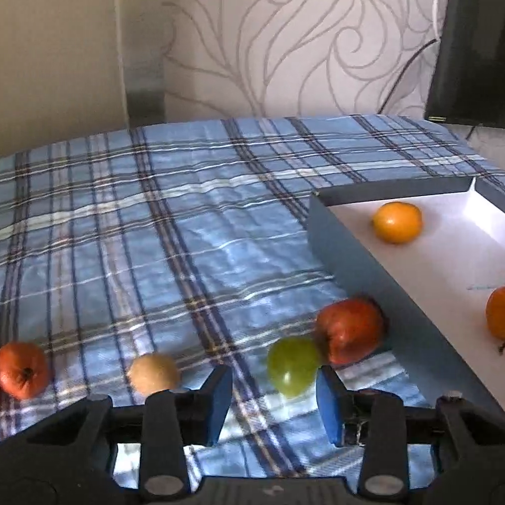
Does the width of the green fruit at (293, 365) exceed 0.05 m? (yes/no) Answer: no
Which way along the image's horizontal axis does the tray at (363, 269) need to go to meet the small tan fruit at (153, 372)? Reply with left or right. Answer: left
If the robot picked up the tray at (363, 269), which way would it have to carry it in the image to reach the green fruit at (293, 365), down or up? Answer: down
From the camera's view, compared with the small tan fruit at (153, 372), is the red apple right or left? Answer: right
